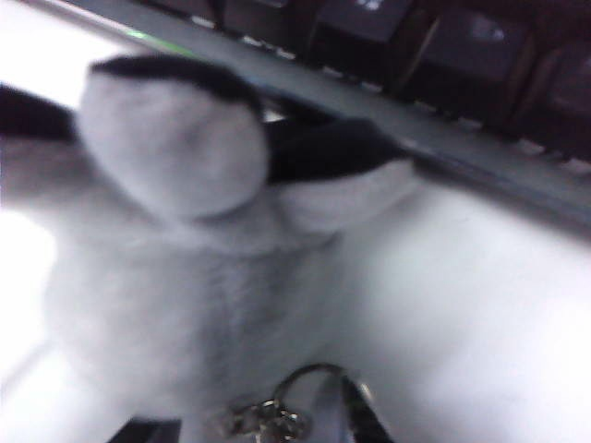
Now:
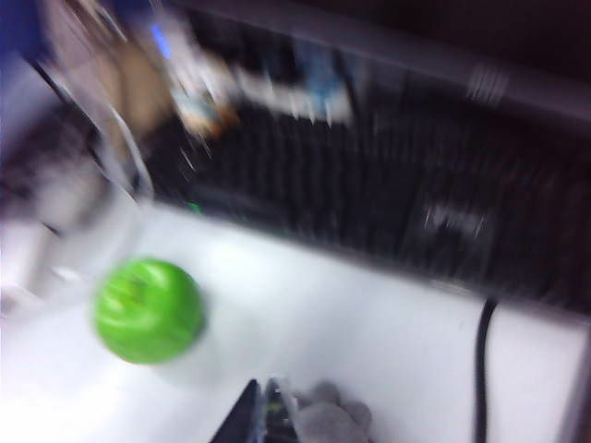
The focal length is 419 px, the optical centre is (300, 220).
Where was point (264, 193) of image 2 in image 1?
out of view
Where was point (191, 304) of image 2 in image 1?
out of view
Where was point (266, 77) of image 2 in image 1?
out of view
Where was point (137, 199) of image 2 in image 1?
out of view
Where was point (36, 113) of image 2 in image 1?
out of view
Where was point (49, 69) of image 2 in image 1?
out of view
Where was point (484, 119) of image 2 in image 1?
out of view
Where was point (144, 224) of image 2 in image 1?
out of view
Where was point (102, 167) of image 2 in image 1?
out of view
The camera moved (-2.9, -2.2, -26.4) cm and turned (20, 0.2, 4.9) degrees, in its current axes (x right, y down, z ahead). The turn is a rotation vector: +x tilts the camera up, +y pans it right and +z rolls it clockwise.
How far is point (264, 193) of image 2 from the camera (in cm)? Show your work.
Match in image 1: out of view, so can't triangulate
Estimated depth ≈ 39.5 cm
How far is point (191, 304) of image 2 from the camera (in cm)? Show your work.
Match in image 1: out of view, so can't triangulate
Estimated depth ≈ 32.4 cm
